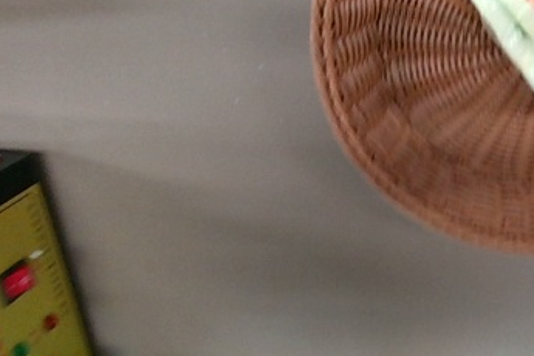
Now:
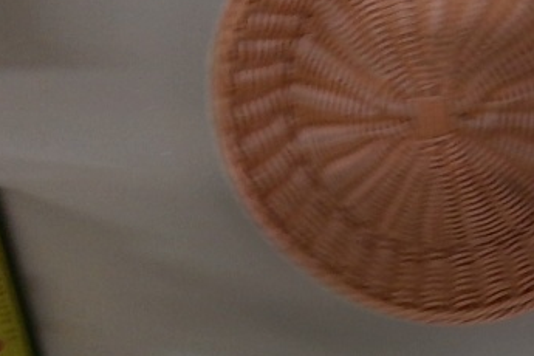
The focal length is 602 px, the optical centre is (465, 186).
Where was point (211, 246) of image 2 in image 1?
[284, 199]
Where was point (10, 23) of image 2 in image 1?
out of view
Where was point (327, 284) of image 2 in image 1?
[430, 222]
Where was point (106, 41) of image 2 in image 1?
out of view
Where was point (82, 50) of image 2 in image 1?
out of view
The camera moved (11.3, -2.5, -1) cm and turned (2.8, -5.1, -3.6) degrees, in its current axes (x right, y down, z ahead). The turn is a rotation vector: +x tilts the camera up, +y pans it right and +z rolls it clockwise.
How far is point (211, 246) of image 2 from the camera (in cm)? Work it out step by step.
Match in image 1: (284, 199)
Lens distortion: small
With the camera's turn undone = (284, 199) rotated by (-2.8, 5.1, 3.6) degrees = (339, 218)
Shift in x = 339 - 211 = 128 px
Pixels from centre = 339 - 465 = -126 px
Depth = (focal length * move right - pixels from centre * move ahead) / shift = (602 * 11.3 - (-126) * (-1)) / 128 = (6802.6 - 126) / 128 = 6676.6 / 128 = 52.2 cm
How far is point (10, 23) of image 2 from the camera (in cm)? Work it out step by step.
Match in image 1: out of view, so can't triangulate
Estimated depth ≈ 46.3 cm
